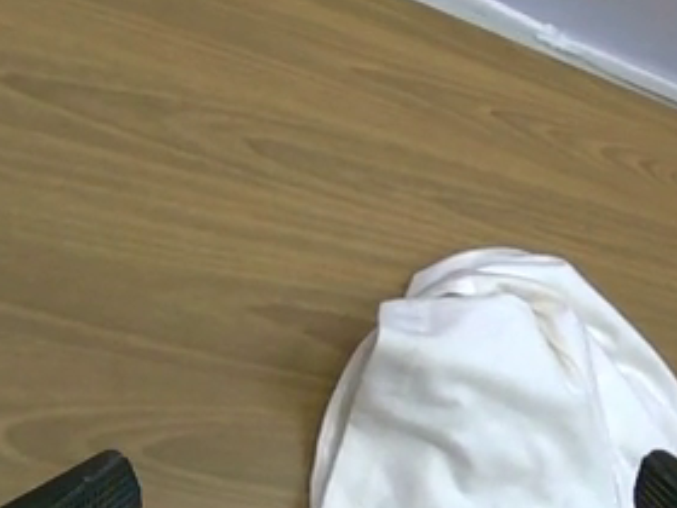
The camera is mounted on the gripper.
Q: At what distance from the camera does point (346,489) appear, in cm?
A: 43.1
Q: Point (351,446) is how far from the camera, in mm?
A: 439
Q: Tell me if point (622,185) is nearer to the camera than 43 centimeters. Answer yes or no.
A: No.
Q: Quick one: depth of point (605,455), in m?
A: 0.456
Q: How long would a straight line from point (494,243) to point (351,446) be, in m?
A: 0.176
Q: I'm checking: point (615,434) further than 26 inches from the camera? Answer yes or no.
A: No.
